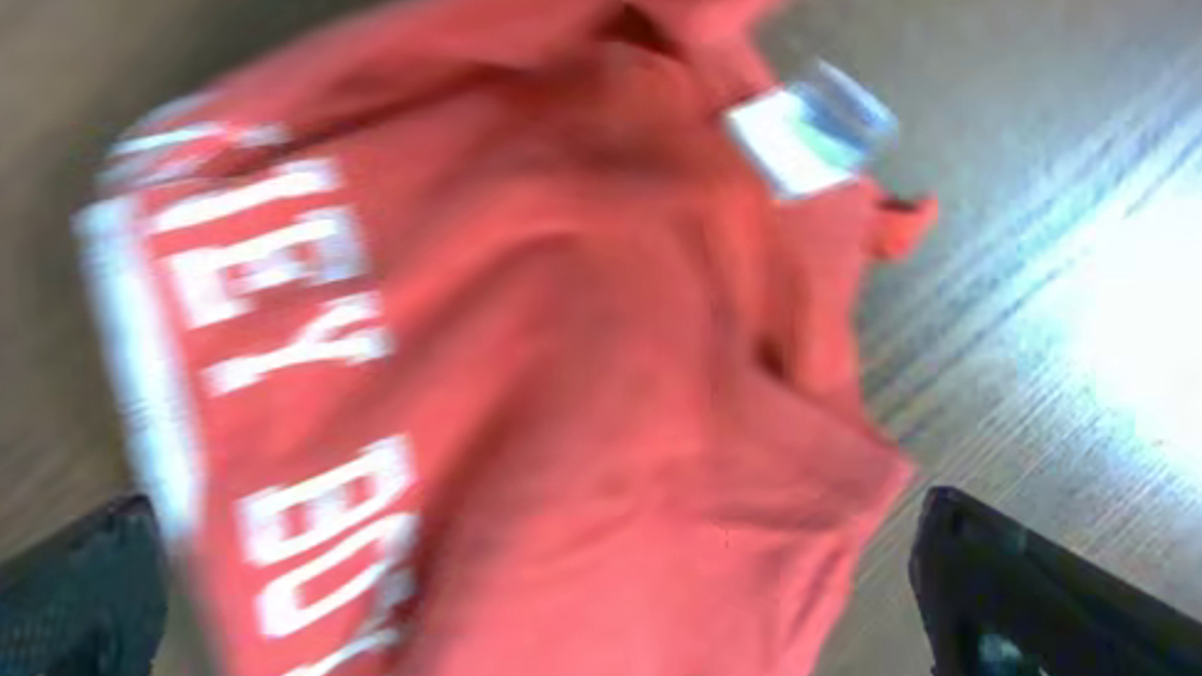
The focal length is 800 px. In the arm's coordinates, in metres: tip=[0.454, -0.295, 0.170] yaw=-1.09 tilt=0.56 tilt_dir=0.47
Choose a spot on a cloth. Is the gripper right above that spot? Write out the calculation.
Cloth: pixel (519, 462)
Where the gripper would land: (537, 423)
Error right in the picture ~ -0.005 m
Error up in the picture ~ -0.010 m
Picture right, in the arm's axes = (cos(yaw), sin(yaw)) = (cos(-1.09), sin(-1.09)) = (0.462, -0.887)
Picture up, in the arm's axes = (-sin(yaw), cos(yaw)) = (0.887, 0.462)
Move = error right * picture right + error up * picture up = -0.005 * (0.462, -0.887) + (-0.010) * (0.887, 0.462) = (-0.011, 0.000) m
Goal = tip + move = (0.454, -0.295) + (-0.011, 0.000) = (0.443, -0.295) m
Distance to move = sqrt((-0.011)**2 + 0.000**2) = 0.011 m
Lined up (within 0.02 m)? 0.011 < 0.02, so yes
